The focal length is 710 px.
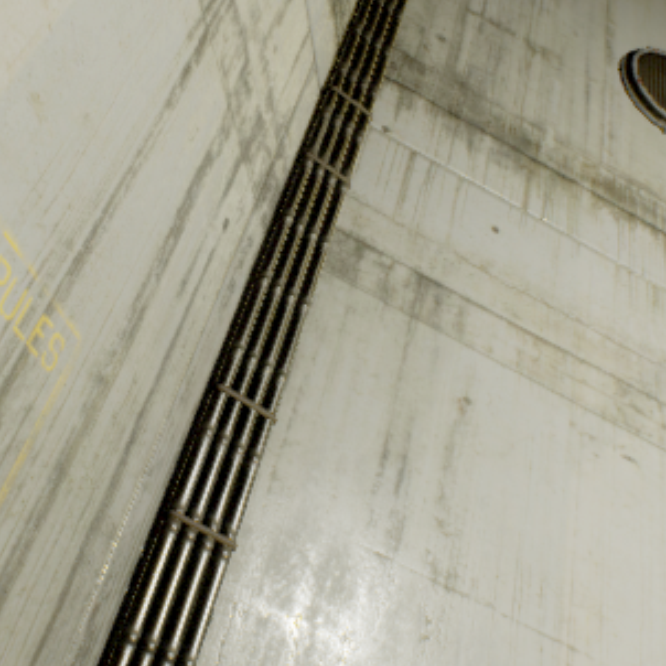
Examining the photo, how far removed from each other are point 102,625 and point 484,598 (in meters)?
1.73

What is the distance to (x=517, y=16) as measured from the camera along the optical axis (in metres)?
5.40

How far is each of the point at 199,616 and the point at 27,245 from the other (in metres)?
1.68

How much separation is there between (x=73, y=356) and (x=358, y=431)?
5.62 ft

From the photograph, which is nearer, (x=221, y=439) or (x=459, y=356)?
(x=221, y=439)

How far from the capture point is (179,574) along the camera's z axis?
2.79m

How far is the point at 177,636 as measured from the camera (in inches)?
107

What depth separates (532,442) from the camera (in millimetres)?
3965

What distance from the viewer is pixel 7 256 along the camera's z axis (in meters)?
1.67

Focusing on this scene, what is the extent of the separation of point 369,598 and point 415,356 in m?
1.18

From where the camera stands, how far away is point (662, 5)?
6453 mm

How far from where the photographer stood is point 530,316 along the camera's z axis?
169 inches

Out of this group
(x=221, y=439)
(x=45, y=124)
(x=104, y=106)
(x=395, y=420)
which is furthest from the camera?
(x=395, y=420)

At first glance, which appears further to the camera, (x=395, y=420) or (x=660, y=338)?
(x=660, y=338)

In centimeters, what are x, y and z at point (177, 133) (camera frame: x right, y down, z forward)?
(-57, -73, 244)

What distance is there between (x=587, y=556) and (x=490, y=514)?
0.55m

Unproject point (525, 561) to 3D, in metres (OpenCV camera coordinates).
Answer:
(0.84, 1.02, 3.69)

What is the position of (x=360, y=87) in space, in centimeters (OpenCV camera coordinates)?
(15, -151, 422)

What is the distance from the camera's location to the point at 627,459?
423cm

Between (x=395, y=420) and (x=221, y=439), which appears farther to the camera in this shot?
(x=395, y=420)

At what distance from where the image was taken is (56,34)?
1674 mm

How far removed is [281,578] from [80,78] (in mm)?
2161

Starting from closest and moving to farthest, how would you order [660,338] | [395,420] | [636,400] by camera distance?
[395,420], [636,400], [660,338]
